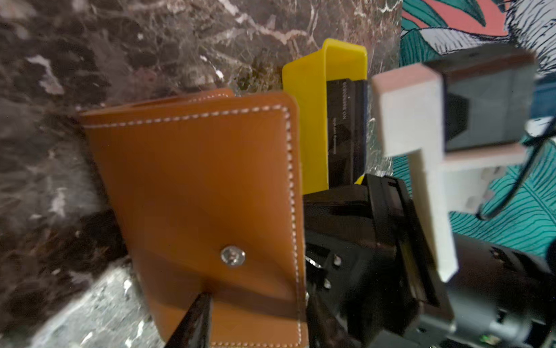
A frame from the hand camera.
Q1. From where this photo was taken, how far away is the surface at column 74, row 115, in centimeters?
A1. 8.0cm

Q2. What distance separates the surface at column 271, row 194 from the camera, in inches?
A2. 2.9in

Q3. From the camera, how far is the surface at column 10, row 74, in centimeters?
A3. 6.6cm

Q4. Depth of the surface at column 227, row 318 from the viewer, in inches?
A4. 3.8in

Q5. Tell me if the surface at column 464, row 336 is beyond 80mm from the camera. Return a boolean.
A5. true

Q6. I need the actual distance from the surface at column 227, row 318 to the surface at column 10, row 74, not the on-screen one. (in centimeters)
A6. 11.5cm

